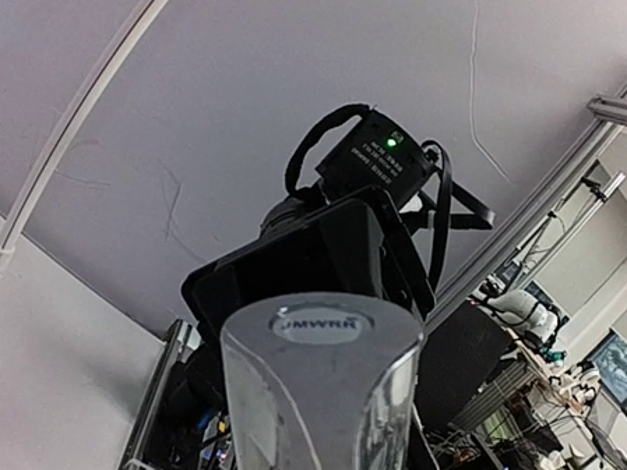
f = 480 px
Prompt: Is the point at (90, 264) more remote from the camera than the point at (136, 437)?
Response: yes

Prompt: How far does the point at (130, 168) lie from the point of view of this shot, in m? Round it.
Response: Depth: 0.66 metres.

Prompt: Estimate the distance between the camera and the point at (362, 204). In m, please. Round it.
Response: Around 0.18 metres.

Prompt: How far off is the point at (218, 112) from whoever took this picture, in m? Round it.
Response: Roughly 0.64 metres.

